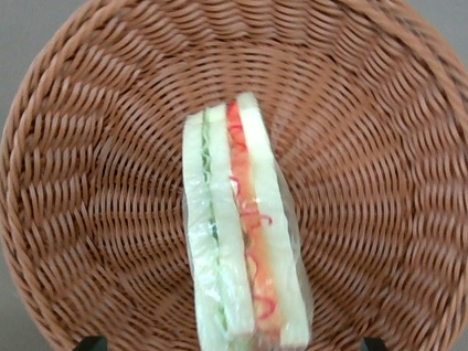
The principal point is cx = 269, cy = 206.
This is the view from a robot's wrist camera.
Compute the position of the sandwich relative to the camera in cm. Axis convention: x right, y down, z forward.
-1.2, 1.9, 20.4
